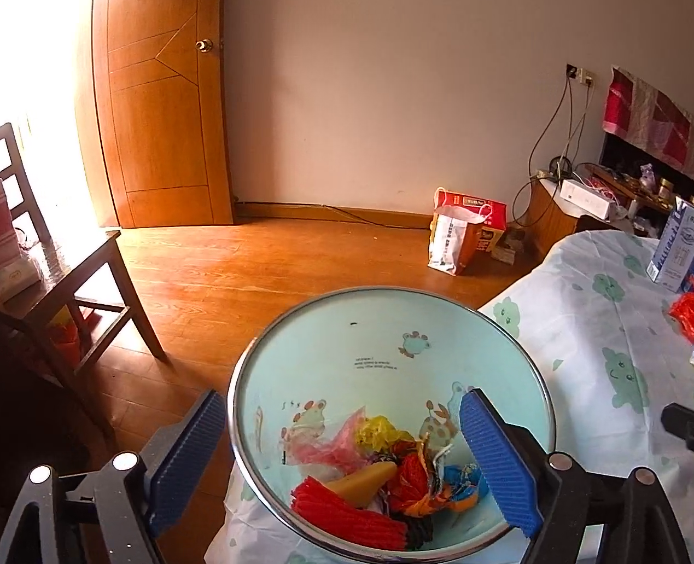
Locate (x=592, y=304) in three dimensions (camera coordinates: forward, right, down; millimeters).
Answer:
(270, 243, 18)

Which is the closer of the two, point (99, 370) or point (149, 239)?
point (99, 370)

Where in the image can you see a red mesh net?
(350, 513)

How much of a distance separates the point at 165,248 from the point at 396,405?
1.588m

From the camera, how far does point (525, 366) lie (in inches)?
8.95

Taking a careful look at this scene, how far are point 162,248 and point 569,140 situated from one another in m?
2.198

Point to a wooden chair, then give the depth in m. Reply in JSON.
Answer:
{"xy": [68, 284], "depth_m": 0.580}

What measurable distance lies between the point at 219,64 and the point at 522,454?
1.697 m

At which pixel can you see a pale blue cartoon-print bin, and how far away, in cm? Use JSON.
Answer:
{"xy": [386, 327], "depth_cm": 31.4}

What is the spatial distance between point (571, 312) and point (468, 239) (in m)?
1.159

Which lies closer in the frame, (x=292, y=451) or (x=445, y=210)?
(x=292, y=451)

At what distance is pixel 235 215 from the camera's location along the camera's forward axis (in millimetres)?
1770

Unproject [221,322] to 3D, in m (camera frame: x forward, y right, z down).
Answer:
(1.135, -0.443, 0.139)

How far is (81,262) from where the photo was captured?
622 mm

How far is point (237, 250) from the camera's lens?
1533 mm

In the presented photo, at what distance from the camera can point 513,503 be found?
6.5 centimetres

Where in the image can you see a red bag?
[692, 317]

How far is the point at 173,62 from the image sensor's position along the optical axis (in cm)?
121.5

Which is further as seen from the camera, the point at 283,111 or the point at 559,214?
the point at 283,111

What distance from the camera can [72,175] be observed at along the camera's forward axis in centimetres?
161.9

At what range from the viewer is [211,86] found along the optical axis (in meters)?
1.305
